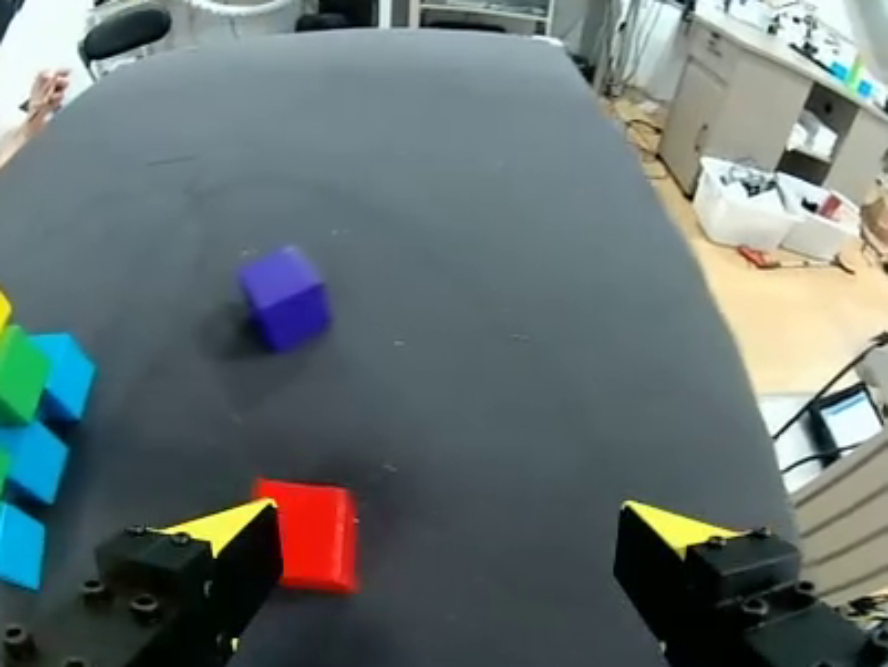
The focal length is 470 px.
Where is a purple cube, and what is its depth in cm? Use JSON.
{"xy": [284, 289], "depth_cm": 18.9}
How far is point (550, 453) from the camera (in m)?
0.184
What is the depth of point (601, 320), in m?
0.232
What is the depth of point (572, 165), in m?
0.327
